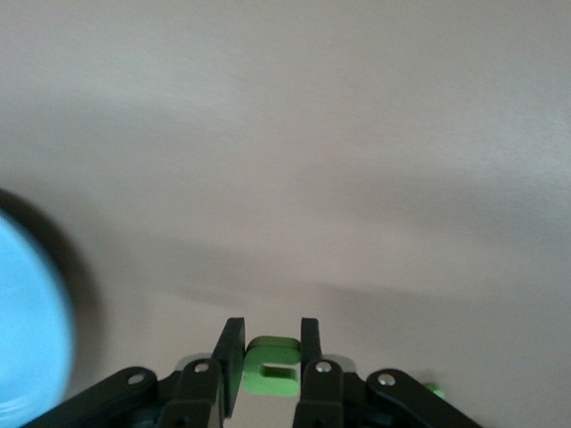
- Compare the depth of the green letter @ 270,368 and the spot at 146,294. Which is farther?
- The spot at 146,294.
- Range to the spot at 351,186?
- 21.8 centimeters.
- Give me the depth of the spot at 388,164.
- 21.3 centimeters.
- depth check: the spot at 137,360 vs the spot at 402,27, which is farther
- The spot at 137,360.
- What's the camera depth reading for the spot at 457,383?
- 23.3 centimeters.
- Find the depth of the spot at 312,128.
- 21.5 centimeters.
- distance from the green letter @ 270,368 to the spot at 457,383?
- 14.8 centimeters.
